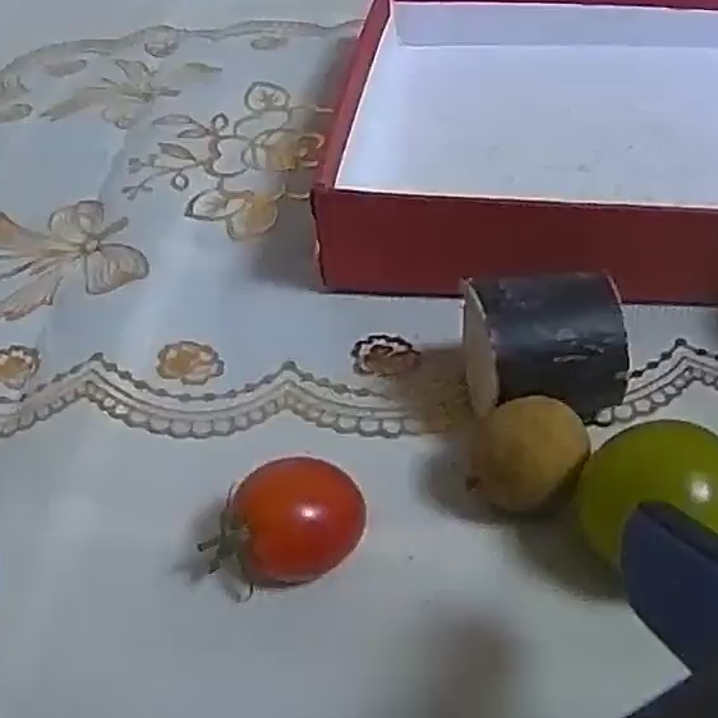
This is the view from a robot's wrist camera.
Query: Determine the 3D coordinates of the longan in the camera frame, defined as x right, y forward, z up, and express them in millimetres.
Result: (45, 191, -36)
